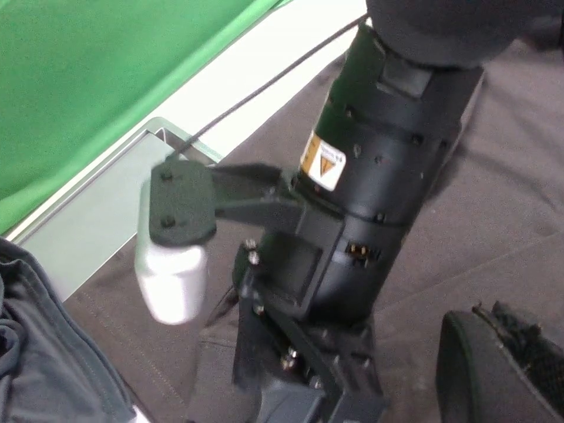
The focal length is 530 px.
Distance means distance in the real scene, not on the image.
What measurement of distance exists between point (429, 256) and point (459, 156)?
9.9 cm

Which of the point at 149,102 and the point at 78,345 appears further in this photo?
the point at 149,102

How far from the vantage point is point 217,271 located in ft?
1.43

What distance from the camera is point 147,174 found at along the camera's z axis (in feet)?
1.66

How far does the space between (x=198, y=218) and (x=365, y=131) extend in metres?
0.07

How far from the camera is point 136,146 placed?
1.736 ft

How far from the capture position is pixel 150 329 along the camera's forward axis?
1.377 ft

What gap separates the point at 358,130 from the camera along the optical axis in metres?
0.21

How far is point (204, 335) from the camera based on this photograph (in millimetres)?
406

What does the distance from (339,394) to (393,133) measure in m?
0.10

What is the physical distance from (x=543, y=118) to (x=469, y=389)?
16.57 inches

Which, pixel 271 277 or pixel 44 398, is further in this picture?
pixel 44 398

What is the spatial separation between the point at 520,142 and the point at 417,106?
0.927ft

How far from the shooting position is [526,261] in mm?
387

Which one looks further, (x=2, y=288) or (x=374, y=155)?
(x=2, y=288)

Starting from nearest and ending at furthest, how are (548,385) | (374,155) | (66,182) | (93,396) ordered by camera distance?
(548,385) → (374,155) → (93,396) → (66,182)

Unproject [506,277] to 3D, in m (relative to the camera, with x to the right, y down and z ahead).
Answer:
(0.162, 0.047, 0.384)

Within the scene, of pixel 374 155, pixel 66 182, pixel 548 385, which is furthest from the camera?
pixel 66 182

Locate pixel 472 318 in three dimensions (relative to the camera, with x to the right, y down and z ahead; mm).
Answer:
(39, 22, 109)

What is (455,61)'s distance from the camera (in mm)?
188

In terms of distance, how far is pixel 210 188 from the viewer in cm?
21.5

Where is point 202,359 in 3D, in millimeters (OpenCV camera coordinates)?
(-59, 111, 396)

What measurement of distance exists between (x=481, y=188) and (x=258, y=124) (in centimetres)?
21.3
